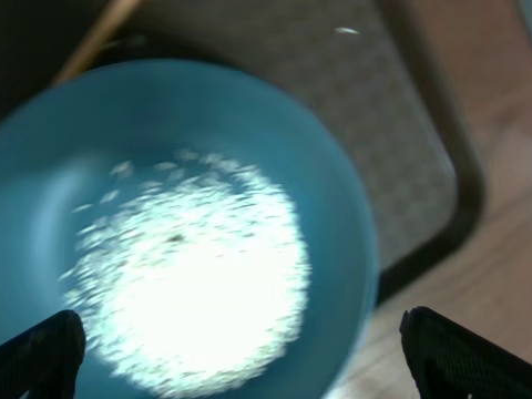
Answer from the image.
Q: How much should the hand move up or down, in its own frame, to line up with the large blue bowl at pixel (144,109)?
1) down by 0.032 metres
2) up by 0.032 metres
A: 2
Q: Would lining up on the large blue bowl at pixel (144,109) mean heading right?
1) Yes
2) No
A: 2
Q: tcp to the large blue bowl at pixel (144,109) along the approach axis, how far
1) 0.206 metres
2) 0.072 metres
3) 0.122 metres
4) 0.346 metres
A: 3
